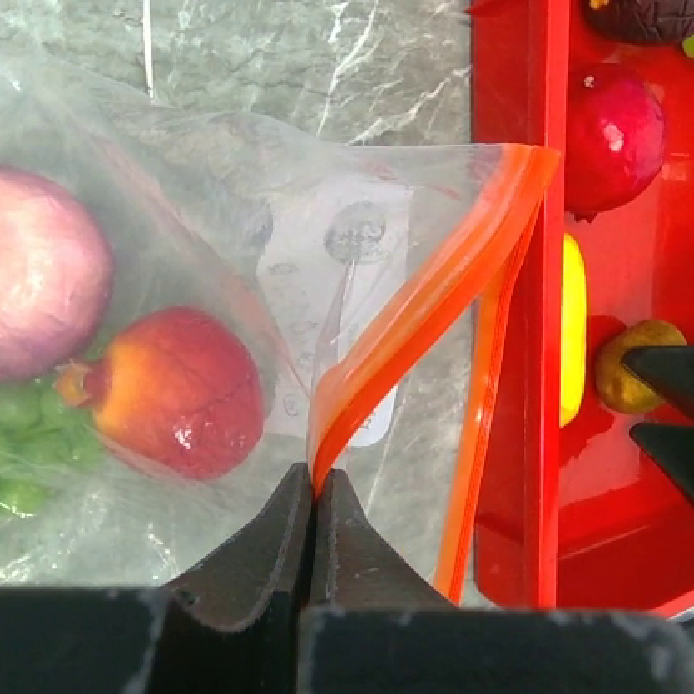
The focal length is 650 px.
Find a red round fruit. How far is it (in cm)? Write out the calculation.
Location: (614, 120)
Edge pixels: (613, 208), (619, 65)
Span in pixels = √((619 - 613)² + (208 - 65)²) = 143 px
Actual span ≈ 7.0 cm
Depth = focal length × actual span / span in pixels = 650 × 7.0 / 143 = 31.8 cm
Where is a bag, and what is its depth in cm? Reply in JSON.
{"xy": [278, 298], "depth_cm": 32.0}
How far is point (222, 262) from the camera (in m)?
0.314
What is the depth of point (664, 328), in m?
0.421
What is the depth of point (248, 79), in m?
0.304
